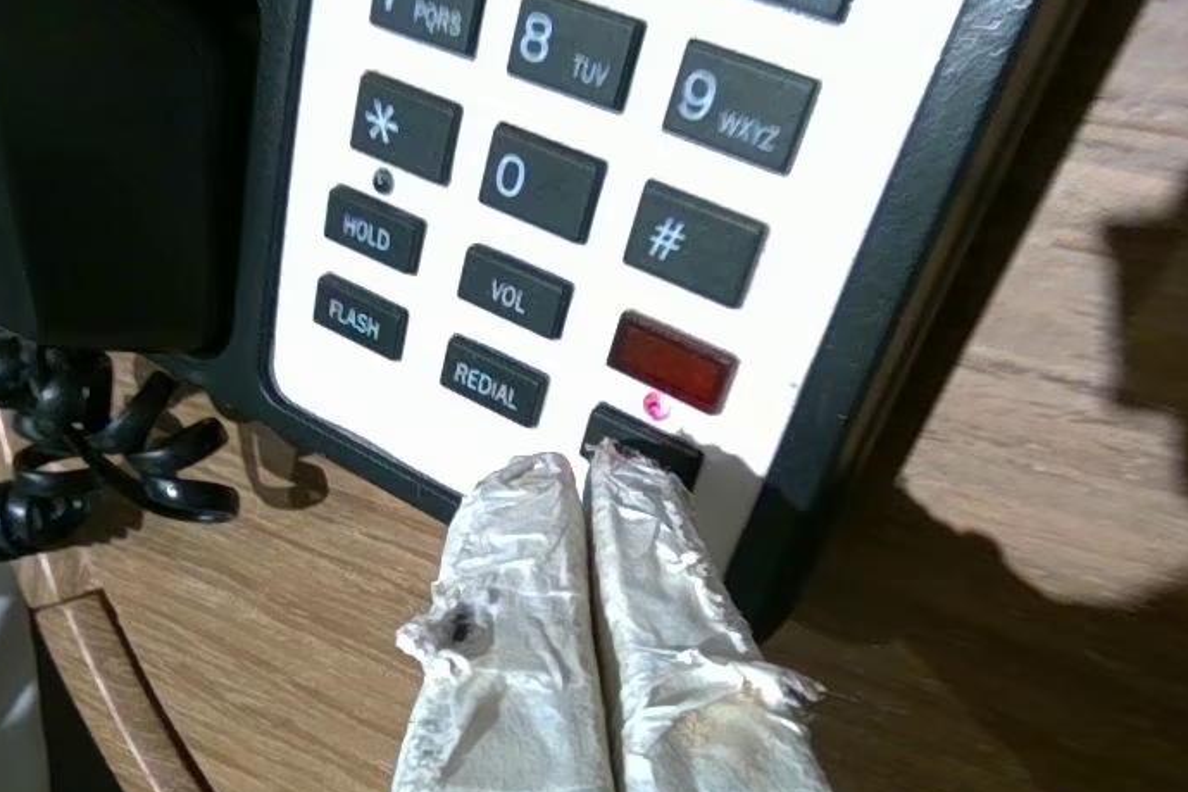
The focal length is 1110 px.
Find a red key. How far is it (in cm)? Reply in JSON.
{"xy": [673, 364], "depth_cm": 12.4}
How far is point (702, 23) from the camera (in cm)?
10.7
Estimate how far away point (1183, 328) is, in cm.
12.5
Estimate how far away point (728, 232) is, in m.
0.114
